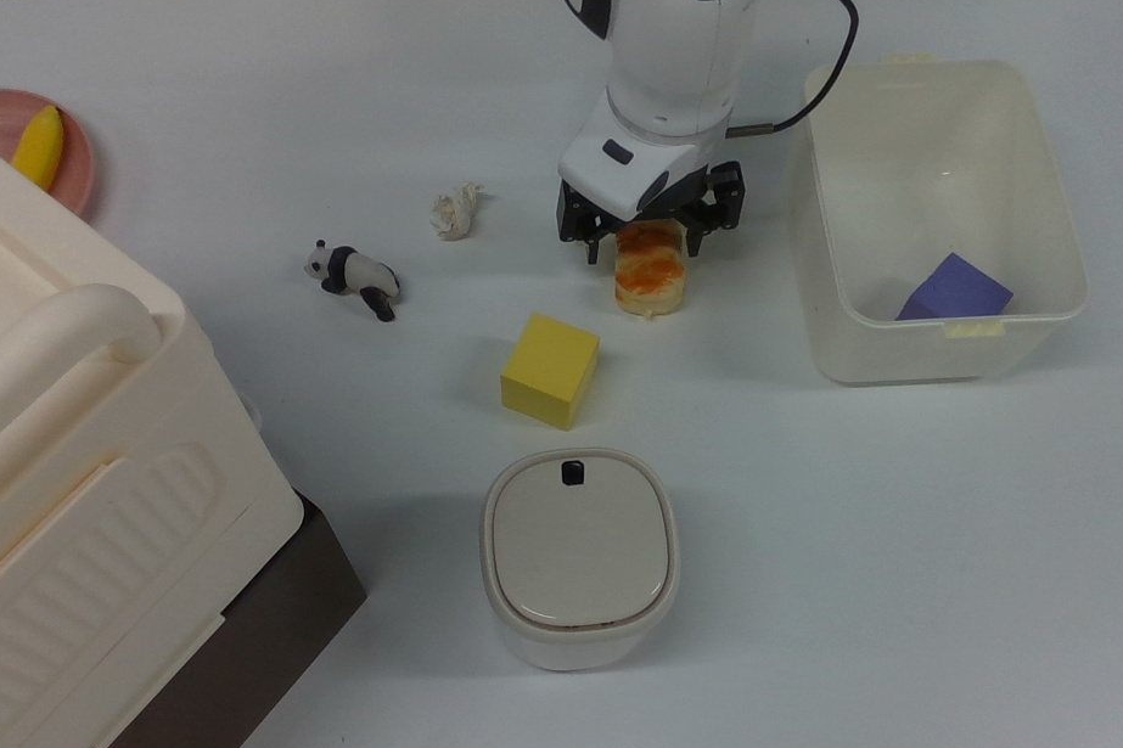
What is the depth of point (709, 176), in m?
0.846
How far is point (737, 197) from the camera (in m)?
0.852
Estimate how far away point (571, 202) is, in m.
0.834
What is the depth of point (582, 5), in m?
0.694
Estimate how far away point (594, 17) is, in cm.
69.5
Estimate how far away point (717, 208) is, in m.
0.891
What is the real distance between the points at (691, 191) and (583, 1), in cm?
17.1
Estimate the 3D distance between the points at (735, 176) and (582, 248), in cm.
14.3
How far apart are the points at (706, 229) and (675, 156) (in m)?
0.174
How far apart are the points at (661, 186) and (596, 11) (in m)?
0.123
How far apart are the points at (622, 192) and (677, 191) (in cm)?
8.2
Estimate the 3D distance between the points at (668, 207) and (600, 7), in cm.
17.1
